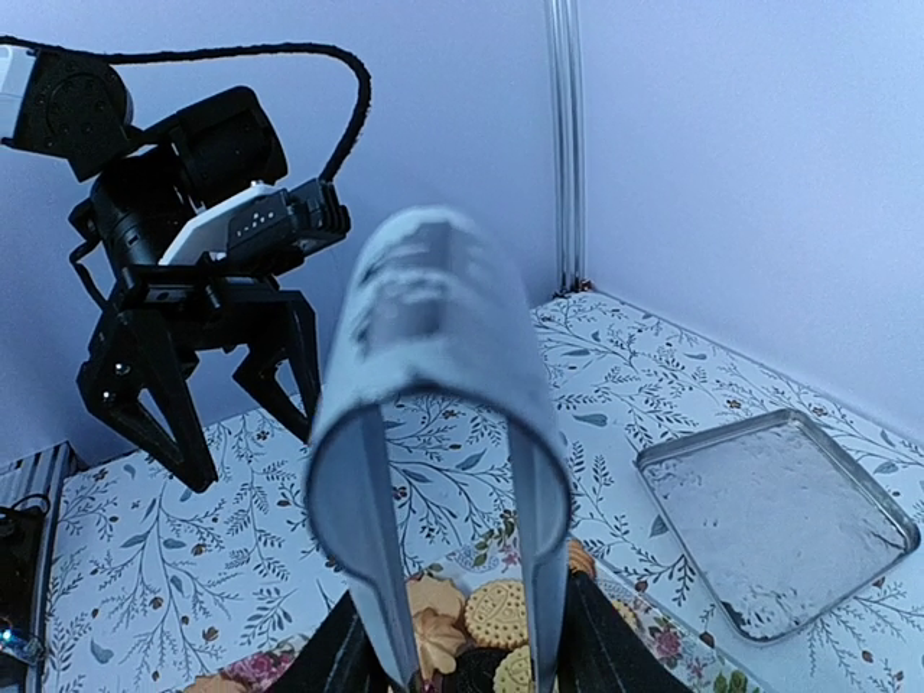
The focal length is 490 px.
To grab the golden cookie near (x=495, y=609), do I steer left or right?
Right.
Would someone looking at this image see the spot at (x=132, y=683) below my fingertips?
Yes.
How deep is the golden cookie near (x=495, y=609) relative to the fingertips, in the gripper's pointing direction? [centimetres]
Roughly 10.4 cm.
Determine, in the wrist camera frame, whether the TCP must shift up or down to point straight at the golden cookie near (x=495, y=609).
Down.
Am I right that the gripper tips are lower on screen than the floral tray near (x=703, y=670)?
No.
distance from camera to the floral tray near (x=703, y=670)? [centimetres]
Roughly 20.6 cm.
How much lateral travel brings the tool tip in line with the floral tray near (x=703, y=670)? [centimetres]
Right 13.0 cm.
